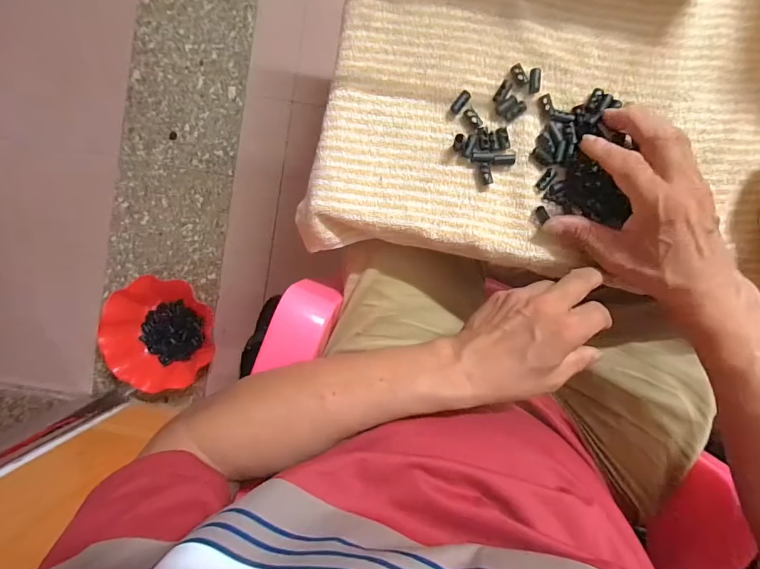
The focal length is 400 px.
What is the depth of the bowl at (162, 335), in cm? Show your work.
Edge pixels: (150, 275), (150, 394)
Real size: about 24.6 cm
Size in pixels = 394 - 275 = 119 px
Depth = focal length * real size / size in pixels = 400 * 24.6 / 119 = 82.7 cm
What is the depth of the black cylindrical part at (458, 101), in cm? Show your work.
Edge pixels: (468, 91), (451, 114)
Real size: about 2.4 cm
Size in pixels = sqrt((468 - 451)^2 + (114 - 91)^2) = 29 px
Depth = focal length * real size / size in pixels = 400 * 2.4 / 29 = 33.1 cm
